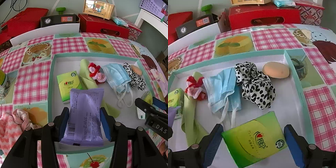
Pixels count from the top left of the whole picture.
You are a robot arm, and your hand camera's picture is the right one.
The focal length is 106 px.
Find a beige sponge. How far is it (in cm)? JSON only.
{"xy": [276, 70], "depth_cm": 17.0}
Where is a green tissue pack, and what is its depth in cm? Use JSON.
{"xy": [255, 141], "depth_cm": 10.0}
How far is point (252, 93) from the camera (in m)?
0.13
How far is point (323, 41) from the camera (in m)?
0.23
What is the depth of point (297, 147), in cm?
7.4
